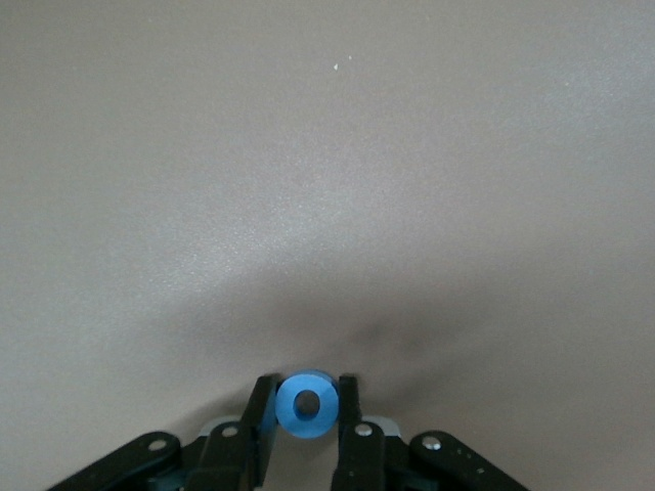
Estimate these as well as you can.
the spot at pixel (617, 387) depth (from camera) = 16.5 centimetres
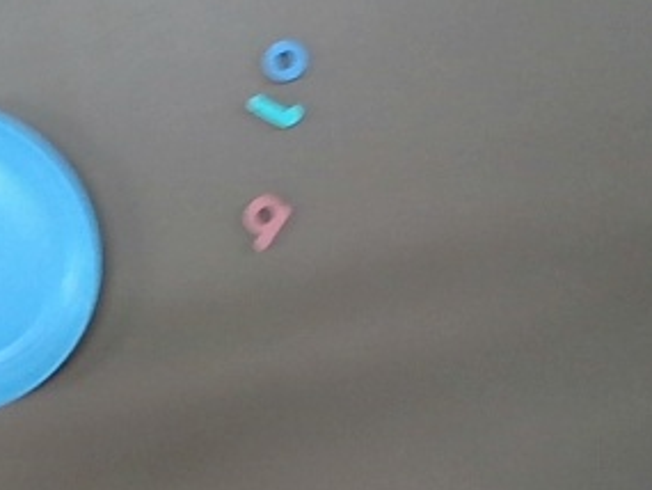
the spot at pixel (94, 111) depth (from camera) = 54.8 centimetres
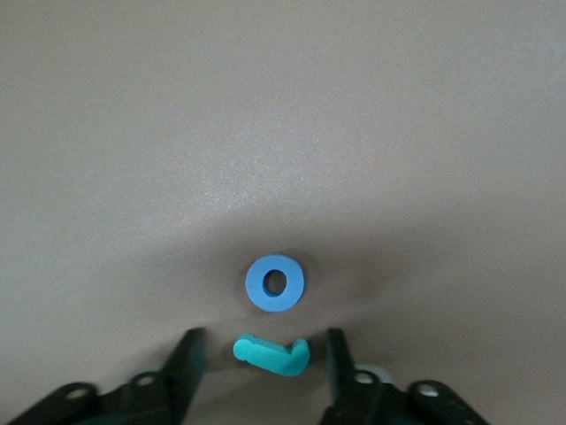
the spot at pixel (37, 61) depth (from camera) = 15.4 centimetres
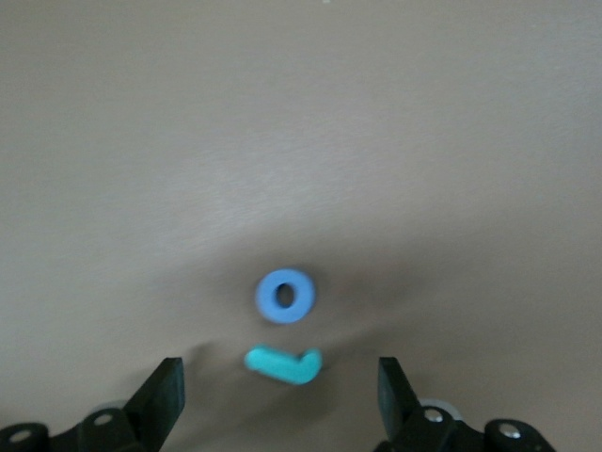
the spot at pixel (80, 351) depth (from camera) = 17.1 centimetres
